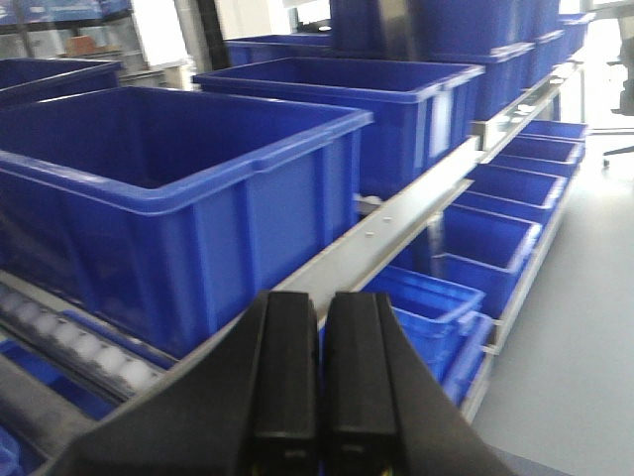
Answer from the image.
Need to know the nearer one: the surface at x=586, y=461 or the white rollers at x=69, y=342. the white rollers at x=69, y=342
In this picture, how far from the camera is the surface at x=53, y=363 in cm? 53.3 cm
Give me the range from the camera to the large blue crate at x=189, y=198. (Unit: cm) 39.5 cm
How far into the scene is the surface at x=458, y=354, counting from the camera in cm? 97.5 cm
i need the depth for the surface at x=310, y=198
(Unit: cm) 56.6 cm
